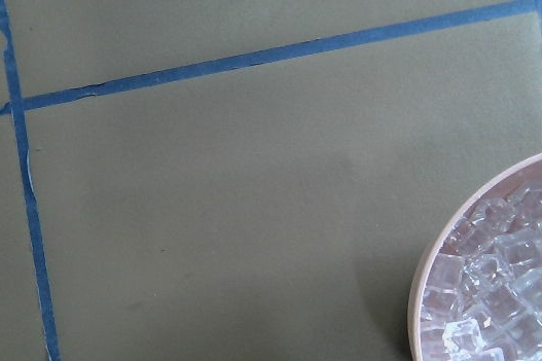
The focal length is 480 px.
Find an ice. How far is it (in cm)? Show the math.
Position in the image: (462, 336)
Endpoints: (444, 340), (479, 334)
Size in the image = √((479 − 444)² + (340 − 334)²) = 36 px
True size ≈ 2.3 cm
Depth = focal length × true size ÷ size in the image = 480 × 2.3 ÷ 36 = 30.7 cm
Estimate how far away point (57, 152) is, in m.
0.375
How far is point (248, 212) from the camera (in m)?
0.364
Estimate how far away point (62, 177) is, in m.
0.375
